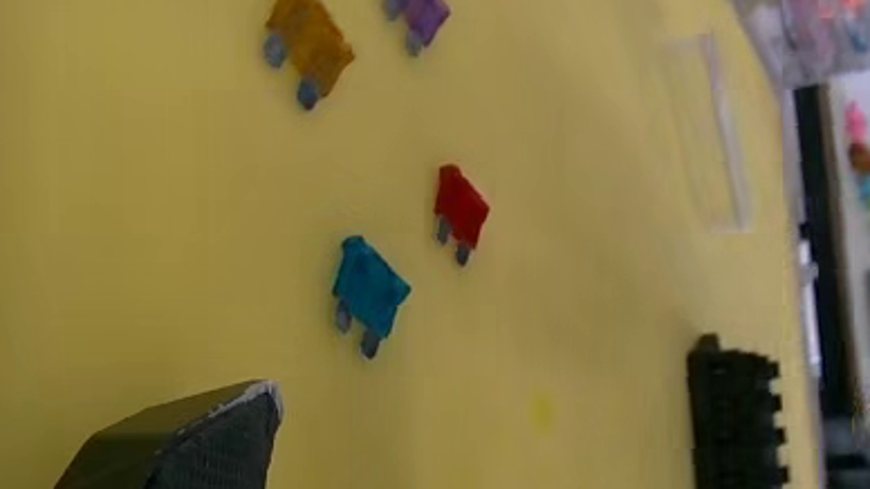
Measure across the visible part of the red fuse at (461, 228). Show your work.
True span ≈ 2.1 cm
Edge pixels: (461, 171), (461, 263)
Span in the image = 263 − 171 = 92 px
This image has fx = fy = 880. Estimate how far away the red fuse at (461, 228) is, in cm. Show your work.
Distance from the camera = focal length × true span / span in the image = 880 × 2.1 / 92 = 20.1 cm
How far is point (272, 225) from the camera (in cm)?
14.3
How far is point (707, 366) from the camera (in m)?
0.367
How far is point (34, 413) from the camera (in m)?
0.098
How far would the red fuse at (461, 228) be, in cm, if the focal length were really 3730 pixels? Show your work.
Distance from the camera = focal length × true span / span in the image = 3730 × 2.1 / 92 = 85.1 cm
